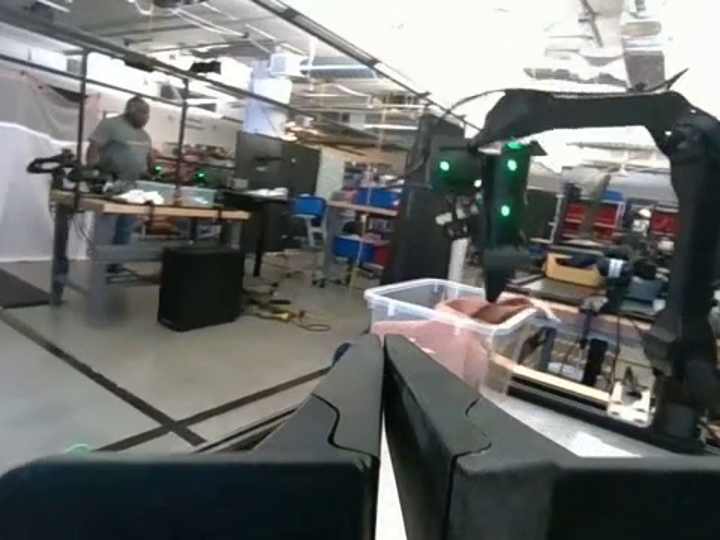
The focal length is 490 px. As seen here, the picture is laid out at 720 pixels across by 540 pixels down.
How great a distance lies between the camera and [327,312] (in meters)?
4.823

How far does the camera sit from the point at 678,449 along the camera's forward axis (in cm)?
65.4

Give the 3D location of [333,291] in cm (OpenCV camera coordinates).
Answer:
(-31.6, 25.9, 574.6)

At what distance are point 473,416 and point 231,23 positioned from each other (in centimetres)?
582.8

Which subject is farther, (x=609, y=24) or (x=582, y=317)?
(x=609, y=24)

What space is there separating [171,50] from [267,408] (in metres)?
4.433

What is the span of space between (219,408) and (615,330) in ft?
6.211

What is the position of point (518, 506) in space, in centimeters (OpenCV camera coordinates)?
(1.5, 2.2, 4.6)

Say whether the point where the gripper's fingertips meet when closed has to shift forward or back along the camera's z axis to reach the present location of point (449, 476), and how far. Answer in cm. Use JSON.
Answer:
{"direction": "back", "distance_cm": 4.7}

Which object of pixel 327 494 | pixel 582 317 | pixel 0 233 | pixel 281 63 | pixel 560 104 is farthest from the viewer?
pixel 281 63

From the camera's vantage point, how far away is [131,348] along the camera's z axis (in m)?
3.174

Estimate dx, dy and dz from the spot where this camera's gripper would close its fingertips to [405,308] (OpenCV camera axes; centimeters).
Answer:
(4.9, 2.7, 48.4)

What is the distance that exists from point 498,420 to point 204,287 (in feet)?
12.822

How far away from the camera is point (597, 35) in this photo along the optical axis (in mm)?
4197

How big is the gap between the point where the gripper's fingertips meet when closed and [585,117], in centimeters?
60.5

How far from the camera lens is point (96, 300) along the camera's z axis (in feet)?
12.346

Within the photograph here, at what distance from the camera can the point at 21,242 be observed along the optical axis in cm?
474.0

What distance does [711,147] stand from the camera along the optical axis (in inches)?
23.27

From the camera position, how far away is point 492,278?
2.152ft

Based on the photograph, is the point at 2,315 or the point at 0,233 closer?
the point at 2,315

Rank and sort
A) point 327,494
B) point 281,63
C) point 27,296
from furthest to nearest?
point 281,63 > point 27,296 > point 327,494

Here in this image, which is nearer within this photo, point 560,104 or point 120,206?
point 560,104

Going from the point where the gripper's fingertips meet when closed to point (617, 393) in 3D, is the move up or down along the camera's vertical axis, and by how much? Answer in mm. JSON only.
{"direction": "down", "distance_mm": 181}

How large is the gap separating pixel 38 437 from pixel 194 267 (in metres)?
1.797

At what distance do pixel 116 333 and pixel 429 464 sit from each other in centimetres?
376.8

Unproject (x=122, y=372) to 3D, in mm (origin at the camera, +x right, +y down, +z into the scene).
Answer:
(-1398, 605, 2785)

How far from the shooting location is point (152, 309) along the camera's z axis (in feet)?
13.349
